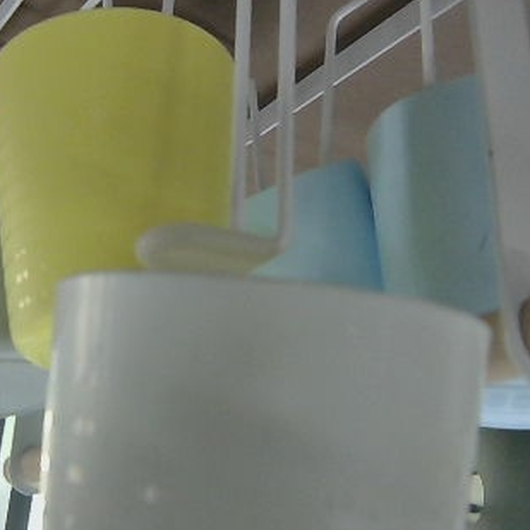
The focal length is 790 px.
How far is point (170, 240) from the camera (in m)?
0.149
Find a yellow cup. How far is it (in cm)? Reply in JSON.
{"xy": [110, 98], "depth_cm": 19.7}
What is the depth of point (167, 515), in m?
0.105
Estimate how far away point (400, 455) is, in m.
0.106
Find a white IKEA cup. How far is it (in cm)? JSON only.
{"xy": [259, 441], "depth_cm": 10.3}
